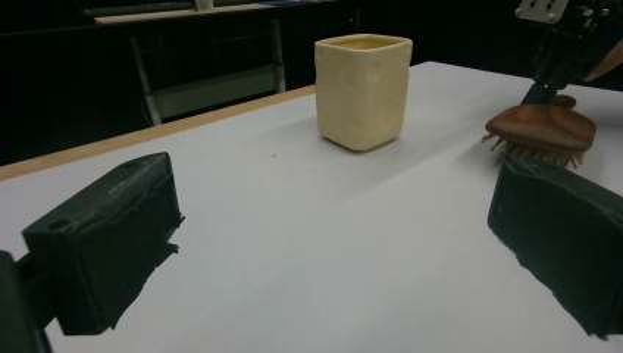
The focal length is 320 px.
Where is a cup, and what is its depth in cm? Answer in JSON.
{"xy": [362, 88], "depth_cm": 30.8}
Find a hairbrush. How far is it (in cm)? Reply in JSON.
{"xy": [542, 127], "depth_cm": 29.5}
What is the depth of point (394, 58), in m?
0.310
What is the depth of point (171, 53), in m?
1.599
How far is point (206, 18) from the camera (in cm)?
107.3
